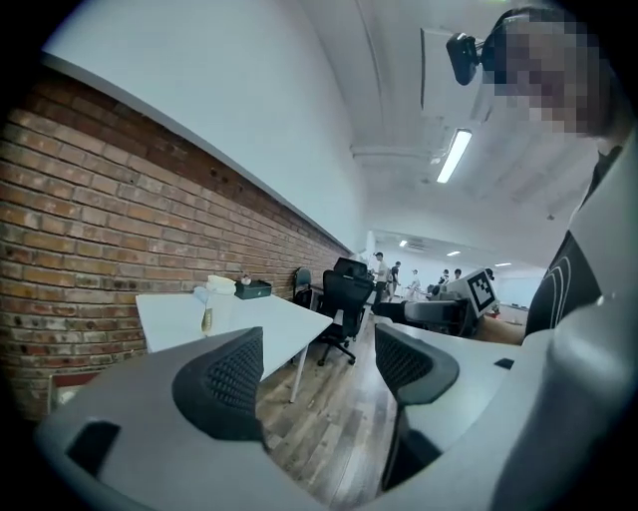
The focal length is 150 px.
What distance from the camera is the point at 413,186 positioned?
9.217 feet

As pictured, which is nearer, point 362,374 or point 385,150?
point 362,374

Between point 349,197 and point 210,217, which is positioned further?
point 349,197

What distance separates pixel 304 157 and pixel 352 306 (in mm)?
1381

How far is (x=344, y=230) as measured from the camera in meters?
2.253

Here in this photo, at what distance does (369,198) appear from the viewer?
335.5cm

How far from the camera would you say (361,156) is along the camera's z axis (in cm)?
202.8

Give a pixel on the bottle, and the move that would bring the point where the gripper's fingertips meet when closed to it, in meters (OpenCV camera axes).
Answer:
[206,313], offset (-0.314, 0.107, 0.226)

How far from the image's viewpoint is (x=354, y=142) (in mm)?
1994

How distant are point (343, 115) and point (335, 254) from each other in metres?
2.031

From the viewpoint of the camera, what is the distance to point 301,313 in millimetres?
806

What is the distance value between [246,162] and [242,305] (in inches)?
28.05

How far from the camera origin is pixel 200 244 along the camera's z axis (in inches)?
24.65

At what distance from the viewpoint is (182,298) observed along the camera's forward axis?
52.5cm

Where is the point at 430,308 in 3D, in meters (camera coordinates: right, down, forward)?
(0.135, 0.067, 0.155)

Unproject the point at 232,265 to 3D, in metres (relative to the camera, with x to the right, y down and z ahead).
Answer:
(-0.519, 0.067, 0.823)

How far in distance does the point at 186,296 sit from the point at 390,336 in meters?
0.839

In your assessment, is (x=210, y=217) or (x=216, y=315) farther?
(x=210, y=217)
